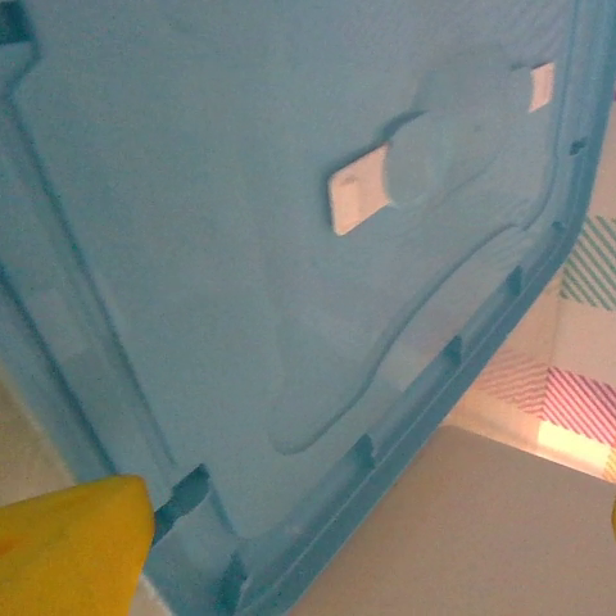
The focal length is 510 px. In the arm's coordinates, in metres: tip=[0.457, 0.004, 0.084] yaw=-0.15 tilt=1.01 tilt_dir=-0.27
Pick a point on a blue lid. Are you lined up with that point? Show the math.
Blue lid: at (258, 356)
Going straight down, the gripper lands at: (174, 391)
Error right in the image ≈ 0.026 m
Error up in the image ≈ -0.005 m (as if seen from straight overhead; perspective puts the point's pixel above the landing spot)
Image right, in the arm's axes = (cos(yaw), sin(yaw)) = (cos(-0.15), sin(-0.15)) = (0.989, -0.149)
Image up, in the arm's axes = (-sin(yaw), cos(yaw)) = (0.149, 0.989)
Move = error right × image right + error up × image up = 0.026 × (0.989, -0.149) + (-0.005) × (0.149, 0.989) = (0.025, -0.009) m
Goal = tip + move = (0.457, 0.004) + (0.025, -0.009) = (0.482, -0.005) m
Length of the move = √(0.025² + (-0.009)²) = 0.027 m
Lined up (within 0.02 m)? 0.027 ≥ 0.02, so no
